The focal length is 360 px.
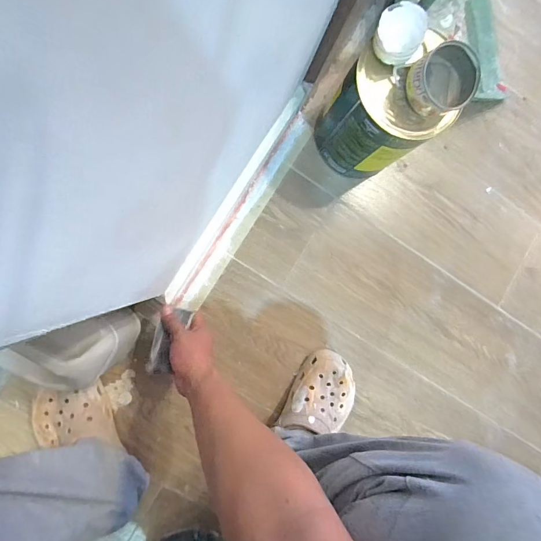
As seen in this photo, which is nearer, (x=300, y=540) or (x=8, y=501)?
(x=300, y=540)

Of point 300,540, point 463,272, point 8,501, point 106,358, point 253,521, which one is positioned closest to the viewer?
point 300,540

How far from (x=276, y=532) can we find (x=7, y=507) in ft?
0.901

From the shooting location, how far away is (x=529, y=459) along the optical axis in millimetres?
740

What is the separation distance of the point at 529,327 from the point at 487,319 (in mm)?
99

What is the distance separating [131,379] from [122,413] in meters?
0.059

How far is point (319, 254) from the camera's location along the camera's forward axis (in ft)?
2.278

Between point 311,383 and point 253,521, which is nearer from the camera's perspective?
point 253,521

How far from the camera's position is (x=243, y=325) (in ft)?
2.209

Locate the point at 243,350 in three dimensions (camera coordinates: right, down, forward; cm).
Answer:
(-4.9, 14.7, 67.3)

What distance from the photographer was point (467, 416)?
0.729 meters

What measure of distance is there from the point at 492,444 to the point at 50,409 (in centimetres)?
81.9

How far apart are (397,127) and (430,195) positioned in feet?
0.826

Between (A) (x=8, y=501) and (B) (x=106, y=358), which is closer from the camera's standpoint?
(A) (x=8, y=501)

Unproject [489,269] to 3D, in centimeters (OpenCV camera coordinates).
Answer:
(44.7, -0.2, 74.9)

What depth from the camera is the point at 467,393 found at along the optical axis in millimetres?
736

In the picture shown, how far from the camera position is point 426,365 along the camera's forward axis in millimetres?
722

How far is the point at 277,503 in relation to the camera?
310 mm

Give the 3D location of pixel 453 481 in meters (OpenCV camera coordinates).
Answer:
(0.140, 0.161, 0.278)

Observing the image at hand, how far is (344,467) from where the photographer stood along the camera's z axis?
391mm

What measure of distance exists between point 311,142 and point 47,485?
2.161ft

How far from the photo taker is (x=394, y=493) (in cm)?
29.8

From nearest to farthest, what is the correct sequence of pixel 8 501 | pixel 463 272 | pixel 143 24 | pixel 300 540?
pixel 300 540
pixel 8 501
pixel 143 24
pixel 463 272
